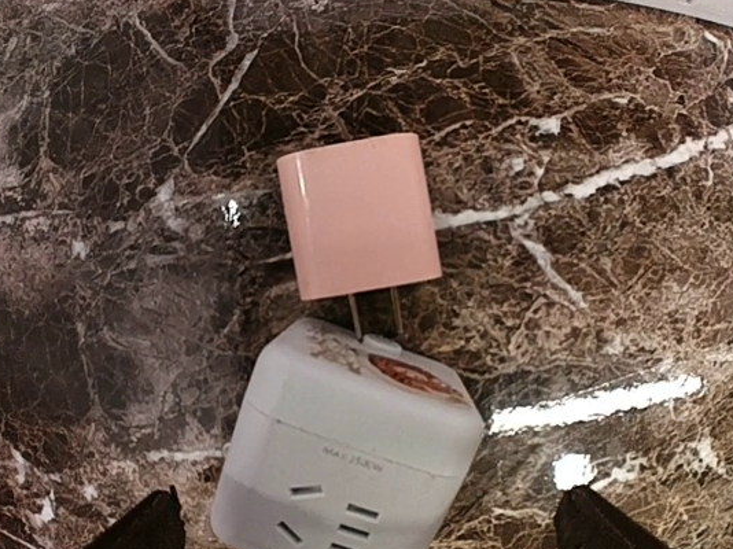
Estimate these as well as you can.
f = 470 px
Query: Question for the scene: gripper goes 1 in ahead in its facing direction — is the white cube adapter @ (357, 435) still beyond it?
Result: nope
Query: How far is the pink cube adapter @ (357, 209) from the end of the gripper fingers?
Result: 3.1 in
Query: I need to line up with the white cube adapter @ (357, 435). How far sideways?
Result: 0.2 in to the left
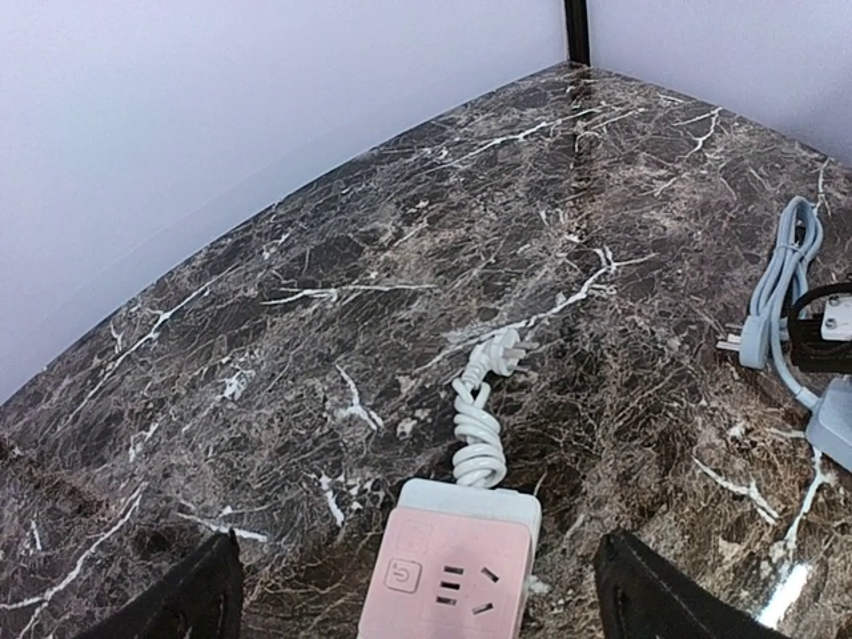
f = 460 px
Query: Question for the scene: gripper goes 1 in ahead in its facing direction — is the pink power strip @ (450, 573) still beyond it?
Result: yep
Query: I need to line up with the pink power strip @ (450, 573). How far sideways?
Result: 0.4 in to the right
